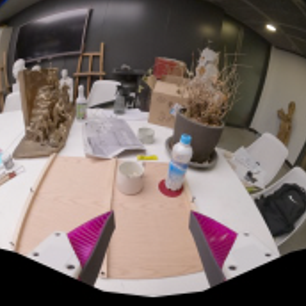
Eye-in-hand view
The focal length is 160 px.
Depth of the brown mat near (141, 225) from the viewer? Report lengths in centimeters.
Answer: 41.4
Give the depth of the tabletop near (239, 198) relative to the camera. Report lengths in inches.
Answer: 21.9
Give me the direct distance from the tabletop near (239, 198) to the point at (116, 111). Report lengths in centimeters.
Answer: 91.6
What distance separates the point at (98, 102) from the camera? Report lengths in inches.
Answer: 70.9
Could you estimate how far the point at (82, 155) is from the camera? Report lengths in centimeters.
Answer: 63.2
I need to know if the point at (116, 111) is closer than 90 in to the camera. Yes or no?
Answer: Yes.
